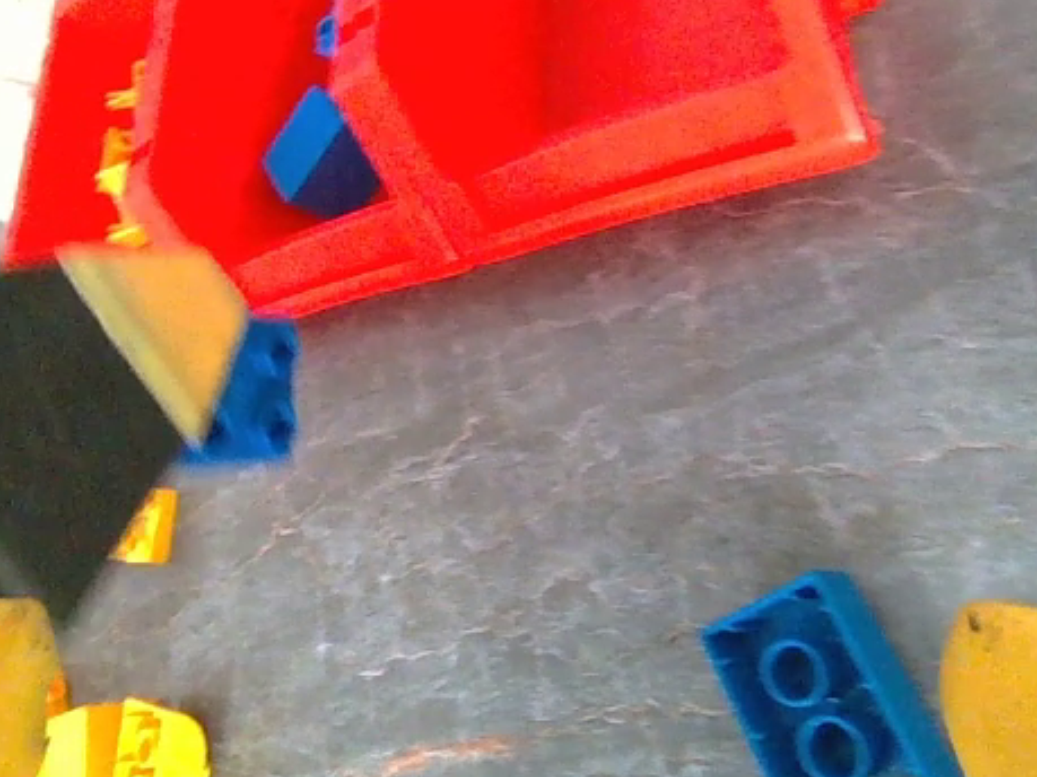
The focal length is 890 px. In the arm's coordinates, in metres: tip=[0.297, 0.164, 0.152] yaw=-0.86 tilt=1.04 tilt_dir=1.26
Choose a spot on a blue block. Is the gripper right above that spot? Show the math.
Blue block: pixel (857, 760)
Spot straight below the gripper: (923, 643)
Offset right in the image ≈ -0.011 m
Offset up in the image ≈ -0.022 m
Image right, in the arm's axes = (cos(yaw), sin(yaw)) = (cos(-0.86), sin(-0.86)) = (0.652, -0.758)
Image up, in the arm's axes = (-sin(yaw), cos(yaw)) = (0.758, 0.652)
Move = offset right * image right + offset up * image up = -0.011 * (0.652, -0.758) + (-0.022) * (0.758, 0.652) = (-0.024, -0.006) m
Goal = tip + move = (0.297, 0.164) + (-0.024, -0.006) = (0.273, 0.158) m
Length of the move = sqrt((-0.024)^2 + (-0.006)^2) = 0.025 m
Lined up (within 0.02 m)? 0.025 >= 0.02, so no
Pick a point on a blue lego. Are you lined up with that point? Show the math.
Blue lego: pixel (254, 425)
Spot straight below the gripper: (923, 643)
Offset right in the image ≈ -0.080 m
Offset up in the image ≈ 0.040 m
Image right, in the arm's axes = (cos(yaw), sin(yaw)) = (cos(-0.86), sin(-0.86)) = (0.652, -0.758)
Image up, in the arm's axes = (-sin(yaw), cos(yaw)) = (0.758, 0.652)
Move = offset right * image right + offset up * image up = -0.080 * (0.652, -0.758) + 0.040 * (0.758, 0.652) = (-0.022, 0.087) m
Goal = tip + move = (0.297, 0.164) + (-0.022, 0.087) = (0.275, 0.251) m
Length of the move = sqrt((-0.022)^2 + 0.087^2) = 0.090 m
Lined up (within 0.02 m)? 0.090 >= 0.02, so no
